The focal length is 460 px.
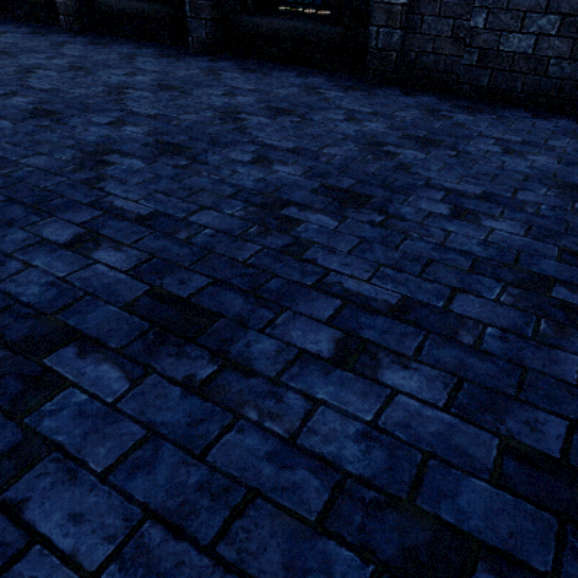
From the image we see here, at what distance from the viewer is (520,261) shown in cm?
231

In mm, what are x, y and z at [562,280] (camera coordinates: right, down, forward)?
(1337, -41, 2171)

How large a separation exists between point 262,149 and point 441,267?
6.39ft

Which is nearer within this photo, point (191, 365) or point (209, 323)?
point (191, 365)

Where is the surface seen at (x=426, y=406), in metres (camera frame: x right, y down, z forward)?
(0.46, 0.39, 1.51)

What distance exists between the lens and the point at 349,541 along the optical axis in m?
1.15

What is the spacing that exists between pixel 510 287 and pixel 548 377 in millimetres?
595

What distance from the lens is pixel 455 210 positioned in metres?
2.81

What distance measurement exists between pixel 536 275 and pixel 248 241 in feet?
4.77

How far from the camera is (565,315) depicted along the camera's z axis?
1.94 metres

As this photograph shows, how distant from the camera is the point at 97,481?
1290 millimetres

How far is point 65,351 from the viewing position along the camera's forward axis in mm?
1723

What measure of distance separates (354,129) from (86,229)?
2626mm

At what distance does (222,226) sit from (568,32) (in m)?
4.58

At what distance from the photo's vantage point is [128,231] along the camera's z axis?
2.49m

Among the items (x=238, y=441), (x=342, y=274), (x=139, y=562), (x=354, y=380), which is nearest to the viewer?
(x=139, y=562)

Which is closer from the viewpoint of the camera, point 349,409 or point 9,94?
point 349,409

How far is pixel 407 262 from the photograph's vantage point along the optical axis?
2280mm

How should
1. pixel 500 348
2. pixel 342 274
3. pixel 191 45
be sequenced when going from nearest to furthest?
1. pixel 500 348
2. pixel 342 274
3. pixel 191 45

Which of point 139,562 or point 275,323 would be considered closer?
point 139,562

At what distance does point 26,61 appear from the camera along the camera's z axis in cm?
621

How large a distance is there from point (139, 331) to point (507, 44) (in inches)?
208

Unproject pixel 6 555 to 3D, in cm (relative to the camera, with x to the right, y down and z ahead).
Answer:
(-66, 63, 113)
